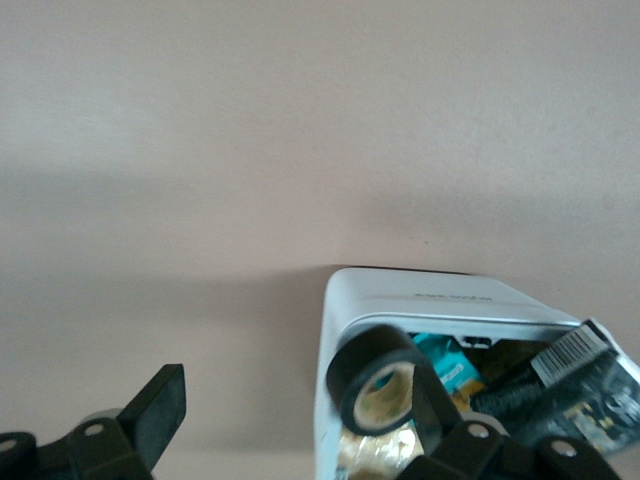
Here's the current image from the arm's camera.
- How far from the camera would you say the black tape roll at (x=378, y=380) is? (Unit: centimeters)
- approximately 17.9 cm
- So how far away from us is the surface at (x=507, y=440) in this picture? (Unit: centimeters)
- approximately 10.6 cm
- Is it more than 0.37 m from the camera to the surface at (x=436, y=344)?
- no
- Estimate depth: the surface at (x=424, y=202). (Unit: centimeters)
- approximately 30.1 cm
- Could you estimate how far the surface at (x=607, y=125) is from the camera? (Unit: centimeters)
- approximately 29.6 cm
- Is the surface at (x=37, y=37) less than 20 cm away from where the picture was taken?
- no
